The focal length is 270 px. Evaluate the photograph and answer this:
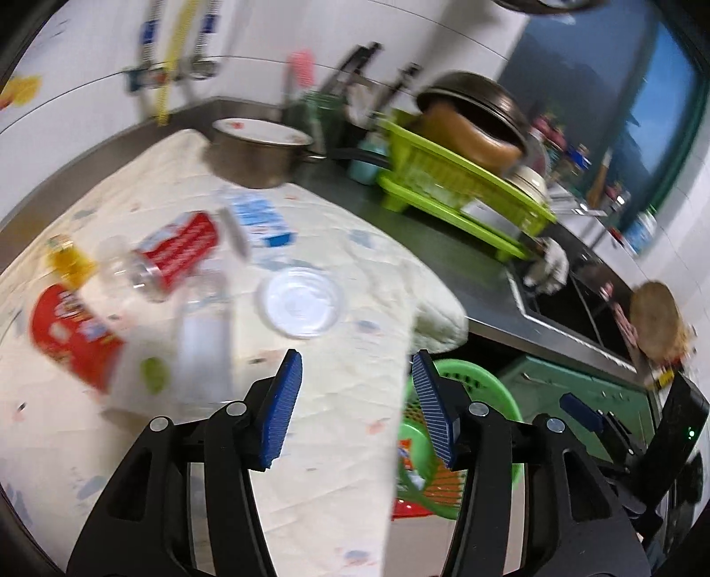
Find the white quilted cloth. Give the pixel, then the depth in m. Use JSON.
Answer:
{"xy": [345, 275], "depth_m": 0.375}

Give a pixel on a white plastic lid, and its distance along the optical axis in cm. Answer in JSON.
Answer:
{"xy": [301, 301], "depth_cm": 32.2}

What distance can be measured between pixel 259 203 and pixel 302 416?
279mm

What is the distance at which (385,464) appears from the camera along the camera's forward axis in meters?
0.227

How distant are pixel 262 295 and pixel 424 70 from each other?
2.335 ft

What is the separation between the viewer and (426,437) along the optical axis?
0.564 meters

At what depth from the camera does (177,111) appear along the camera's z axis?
36.1cm

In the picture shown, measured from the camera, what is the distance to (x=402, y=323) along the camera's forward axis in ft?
1.162

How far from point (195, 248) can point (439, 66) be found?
740mm

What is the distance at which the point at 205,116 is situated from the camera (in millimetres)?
452

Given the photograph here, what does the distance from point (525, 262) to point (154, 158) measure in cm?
81.2

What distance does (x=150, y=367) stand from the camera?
16.7 cm

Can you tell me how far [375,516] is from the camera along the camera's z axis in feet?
0.612

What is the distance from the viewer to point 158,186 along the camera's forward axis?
14.36 inches

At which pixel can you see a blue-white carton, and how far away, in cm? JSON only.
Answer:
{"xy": [260, 220], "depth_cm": 33.3}

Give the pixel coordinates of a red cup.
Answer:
(73, 332)

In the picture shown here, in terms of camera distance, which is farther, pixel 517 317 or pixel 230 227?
pixel 517 317

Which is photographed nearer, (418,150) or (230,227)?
(230,227)

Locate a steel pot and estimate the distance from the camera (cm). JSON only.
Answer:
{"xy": [257, 150], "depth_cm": 38.8}

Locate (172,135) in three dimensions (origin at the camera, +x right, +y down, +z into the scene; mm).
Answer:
(-355, -291, 377)

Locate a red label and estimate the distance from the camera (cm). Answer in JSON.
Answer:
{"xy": [177, 255], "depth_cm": 23.8}

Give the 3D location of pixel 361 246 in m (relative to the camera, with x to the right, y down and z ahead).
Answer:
(0.007, -0.065, 0.434)

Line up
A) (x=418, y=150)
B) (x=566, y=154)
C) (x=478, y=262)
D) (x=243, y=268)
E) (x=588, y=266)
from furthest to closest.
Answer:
(x=588, y=266) → (x=566, y=154) → (x=478, y=262) → (x=418, y=150) → (x=243, y=268)
